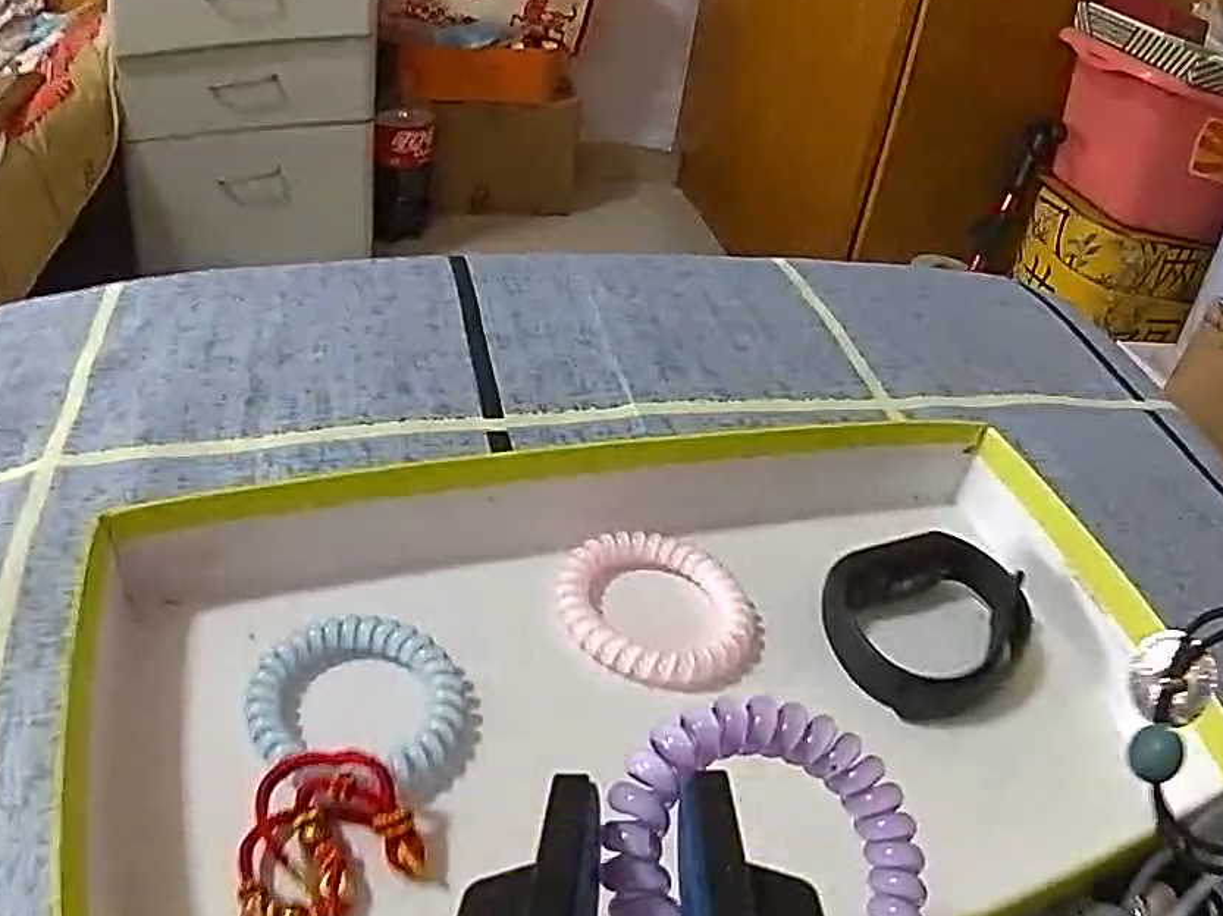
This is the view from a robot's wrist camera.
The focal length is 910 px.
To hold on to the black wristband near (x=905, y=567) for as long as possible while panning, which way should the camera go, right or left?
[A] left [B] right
B
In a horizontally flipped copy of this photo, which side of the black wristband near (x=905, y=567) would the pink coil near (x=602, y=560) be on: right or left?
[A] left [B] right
B
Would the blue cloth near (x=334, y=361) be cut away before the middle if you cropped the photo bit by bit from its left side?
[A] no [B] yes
B
